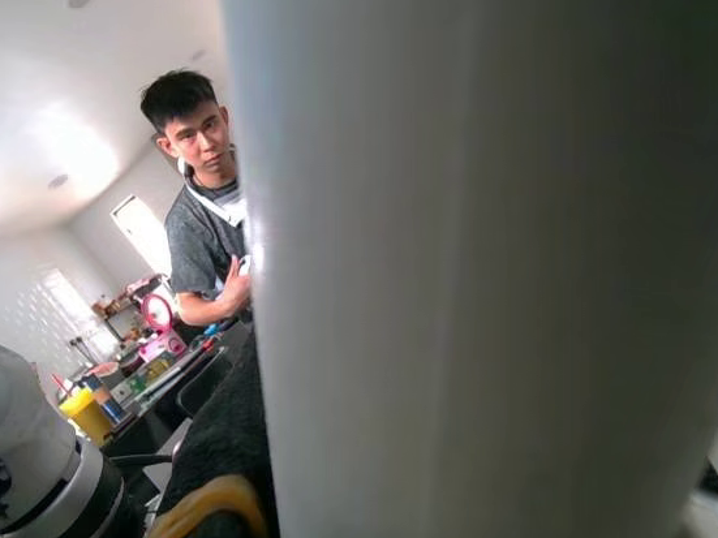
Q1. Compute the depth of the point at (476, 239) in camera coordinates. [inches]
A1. Maybe 1.8 inches.

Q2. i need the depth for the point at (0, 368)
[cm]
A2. Maybe 23.9 centimetres.

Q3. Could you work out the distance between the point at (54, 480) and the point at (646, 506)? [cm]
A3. Around 28.4 centimetres.

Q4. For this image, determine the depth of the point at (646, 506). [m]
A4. 0.061 metres or so.

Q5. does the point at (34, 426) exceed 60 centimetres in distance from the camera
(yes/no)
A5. No.

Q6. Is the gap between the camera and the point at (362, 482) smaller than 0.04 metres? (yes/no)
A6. No.

